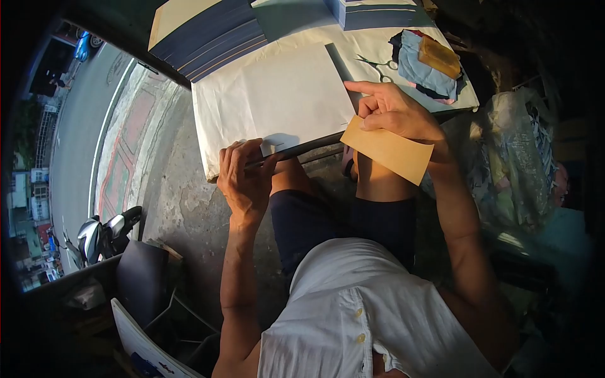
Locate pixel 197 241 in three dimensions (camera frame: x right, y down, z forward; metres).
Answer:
(-0.721, 0.363, 1.155)

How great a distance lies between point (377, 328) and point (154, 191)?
5.607 ft

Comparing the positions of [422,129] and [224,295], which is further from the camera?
[224,295]

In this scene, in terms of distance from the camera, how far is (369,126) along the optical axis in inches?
9.52

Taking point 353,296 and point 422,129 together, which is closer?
point 422,129

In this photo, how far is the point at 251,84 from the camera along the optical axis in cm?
29.0

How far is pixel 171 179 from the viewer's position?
3.770 ft

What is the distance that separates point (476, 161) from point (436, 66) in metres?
0.570

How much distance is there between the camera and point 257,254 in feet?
3.681

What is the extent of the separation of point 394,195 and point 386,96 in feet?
0.734

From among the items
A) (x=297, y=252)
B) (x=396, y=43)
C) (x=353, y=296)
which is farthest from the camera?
(x=297, y=252)

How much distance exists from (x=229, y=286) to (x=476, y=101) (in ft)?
2.145

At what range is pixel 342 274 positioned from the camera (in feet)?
1.108

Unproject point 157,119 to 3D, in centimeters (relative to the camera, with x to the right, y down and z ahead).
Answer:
(-161.5, -78.0, 158.9)

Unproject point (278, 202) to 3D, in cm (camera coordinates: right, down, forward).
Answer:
(-7.4, 4.1, 60.8)

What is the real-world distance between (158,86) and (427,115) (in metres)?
2.688

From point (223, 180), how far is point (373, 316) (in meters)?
0.273

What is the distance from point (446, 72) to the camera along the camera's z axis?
243 millimetres

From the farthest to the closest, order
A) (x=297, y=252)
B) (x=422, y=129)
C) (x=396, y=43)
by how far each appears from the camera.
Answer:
(x=297, y=252), (x=396, y=43), (x=422, y=129)

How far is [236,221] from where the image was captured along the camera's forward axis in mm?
305

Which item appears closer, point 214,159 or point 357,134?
point 357,134

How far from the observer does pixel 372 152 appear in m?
0.254

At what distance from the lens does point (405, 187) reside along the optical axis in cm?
36.6
